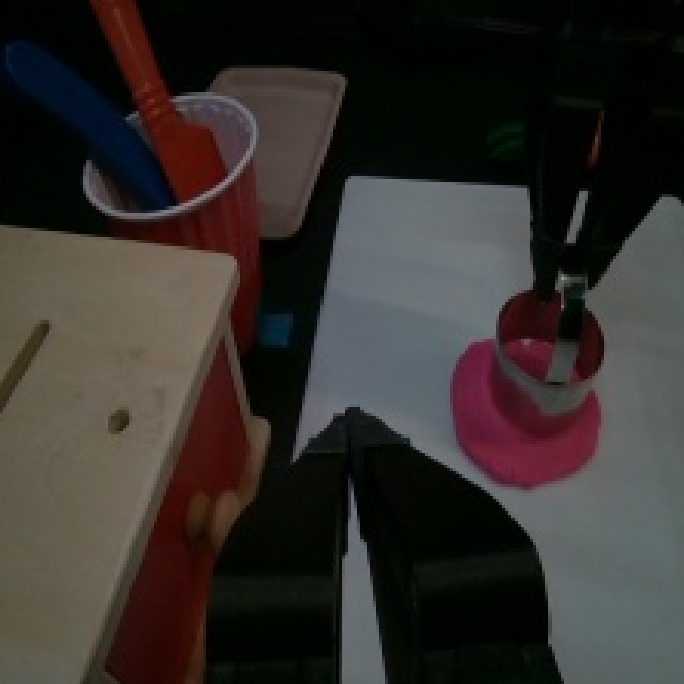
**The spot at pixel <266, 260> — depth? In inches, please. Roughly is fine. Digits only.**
15

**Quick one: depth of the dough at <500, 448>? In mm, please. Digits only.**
266

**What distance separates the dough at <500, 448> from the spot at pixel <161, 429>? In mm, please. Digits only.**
181

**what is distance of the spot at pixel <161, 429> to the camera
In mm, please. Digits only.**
169

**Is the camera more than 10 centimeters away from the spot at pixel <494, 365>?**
Yep.

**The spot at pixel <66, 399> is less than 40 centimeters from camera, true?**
Yep.

